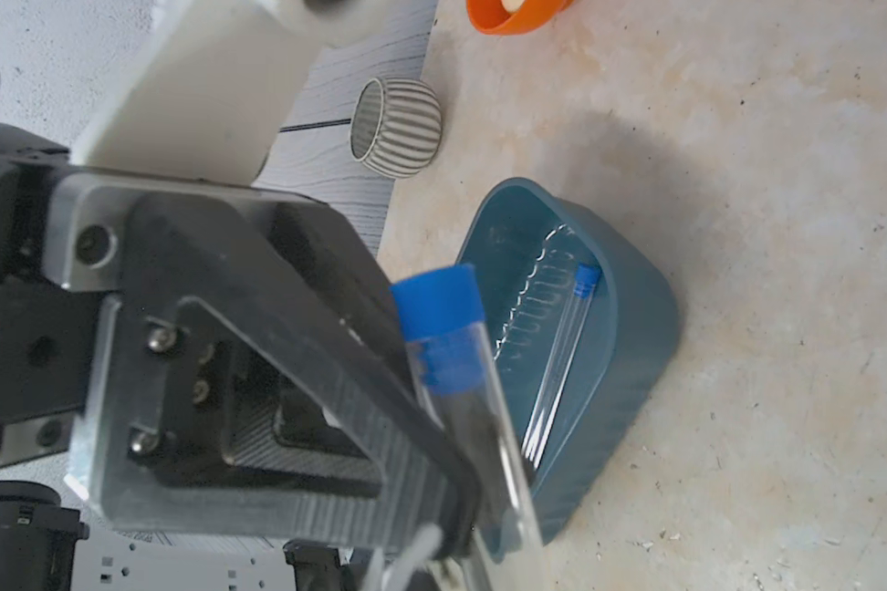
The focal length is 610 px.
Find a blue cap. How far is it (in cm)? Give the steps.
Pixel: (440, 306)
Edge pixels: (398, 313), (478, 291)
Apparent size = √((478 - 398)² + (313 - 291)²) = 83 px
True size ≈ 1.5 cm
Distance from the camera = focal length × true size / apparent size = 610 × 1.5 / 83 = 11.0 cm
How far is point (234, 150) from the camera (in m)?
0.150
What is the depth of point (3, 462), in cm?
11.6
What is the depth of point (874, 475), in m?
0.267
